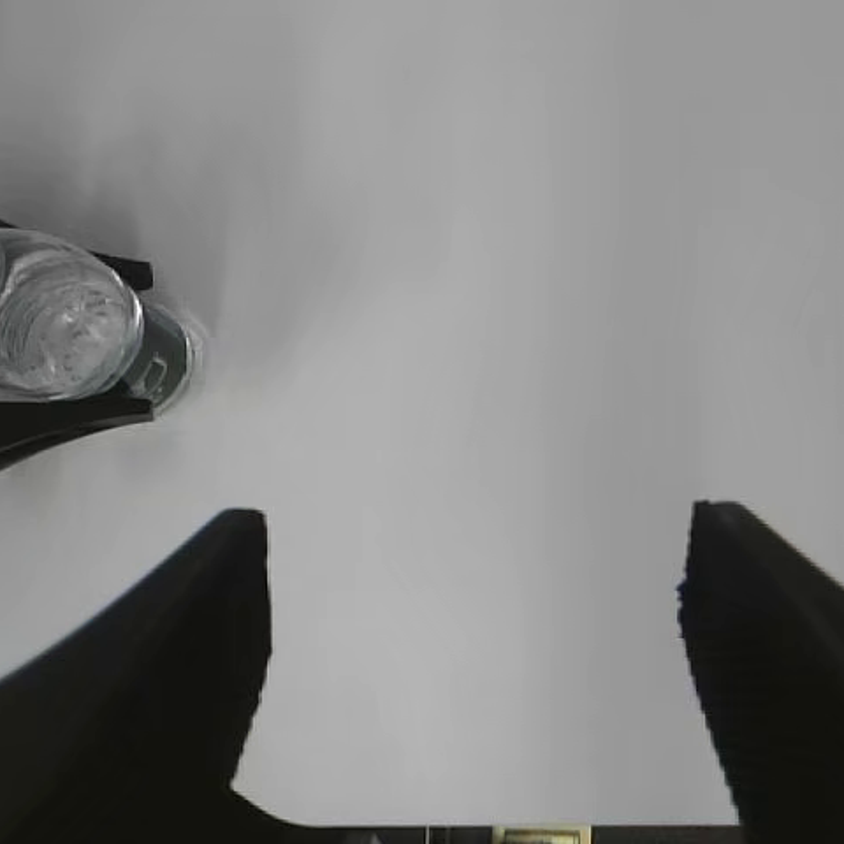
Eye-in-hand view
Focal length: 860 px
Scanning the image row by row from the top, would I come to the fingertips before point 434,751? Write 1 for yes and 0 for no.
1

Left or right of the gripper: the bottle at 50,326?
Left

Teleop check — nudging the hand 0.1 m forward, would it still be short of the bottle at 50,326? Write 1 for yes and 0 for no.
1

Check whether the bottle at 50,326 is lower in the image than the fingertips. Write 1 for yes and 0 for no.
0

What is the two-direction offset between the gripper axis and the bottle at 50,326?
Left by 0.149 m, then down by 0.033 m

